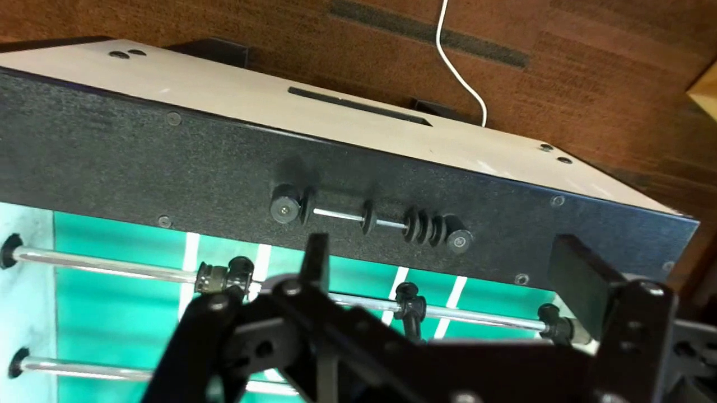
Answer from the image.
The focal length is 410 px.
How far away does the spot at (479, 56) sit from the point where this was shot?
A) 27.8 cm
B) 58.9 cm
C) 124.7 cm
C
Judging from the image, how far is the spot at (573, 282) from the spot at (259, 64)?
A) 80.2 cm
B) 116.1 cm
C) 55.5 cm
B
which one is more distant the spot at (634, 378) or the spot at (669, 201)
A) the spot at (634, 378)
B) the spot at (669, 201)
B
Determine the additional camera distance of the spot at (611, 146) over the spot at (573, 282).
A) 68.1 cm
B) 130.7 cm
B
Tell me the distance from the viewpoint to the spot at (481, 183).
A) 40.9 cm
B) 24.0 cm
A
